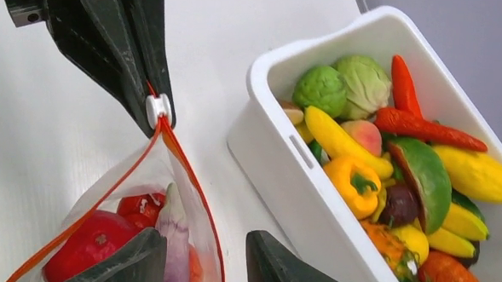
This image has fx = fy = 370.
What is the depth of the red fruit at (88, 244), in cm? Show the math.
Physical size ≈ 6.6 cm
Edge pixels: (46, 280), (122, 217)
Size in pixels = sqrt((122 - 46)^2 + (280 - 217)^2) = 99 px
Distance from the camera = focal length * physical size / size in pixels = 370 * 6.6 / 99 = 24.7 cm
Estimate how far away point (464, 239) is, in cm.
49.2
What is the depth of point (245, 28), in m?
0.594
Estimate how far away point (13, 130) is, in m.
0.411
